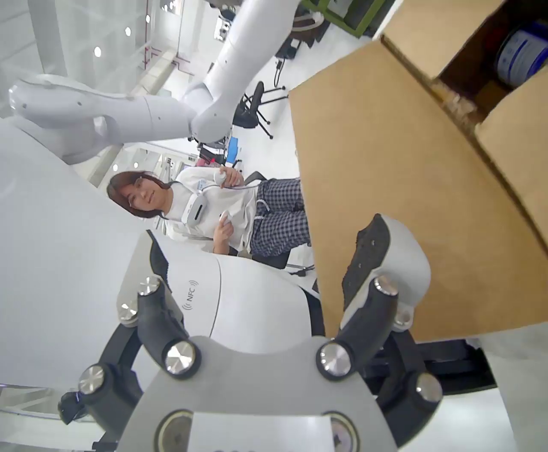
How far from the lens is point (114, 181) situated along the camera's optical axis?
2.970 ft

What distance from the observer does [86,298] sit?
197mm

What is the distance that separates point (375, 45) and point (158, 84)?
20.704 feet

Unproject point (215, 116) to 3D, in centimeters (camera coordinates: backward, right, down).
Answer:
(-45.1, -10.3, -22.8)

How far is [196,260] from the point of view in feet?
0.996

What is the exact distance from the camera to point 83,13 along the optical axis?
129.11 inches

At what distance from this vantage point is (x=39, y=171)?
0.670 ft

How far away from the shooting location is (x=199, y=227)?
1012 mm

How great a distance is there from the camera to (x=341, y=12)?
4.263 feet

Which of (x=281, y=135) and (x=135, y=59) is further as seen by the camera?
(x=135, y=59)

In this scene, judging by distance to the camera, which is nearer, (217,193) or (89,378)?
(89,378)

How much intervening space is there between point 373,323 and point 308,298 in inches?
14.07

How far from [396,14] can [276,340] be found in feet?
1.406

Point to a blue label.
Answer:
[519,46]

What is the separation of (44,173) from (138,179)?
2.675ft

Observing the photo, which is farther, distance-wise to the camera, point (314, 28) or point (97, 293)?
point (314, 28)

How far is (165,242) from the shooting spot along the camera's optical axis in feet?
0.987

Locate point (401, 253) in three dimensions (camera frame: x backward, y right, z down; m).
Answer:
(-0.077, 0.055, 0.013)
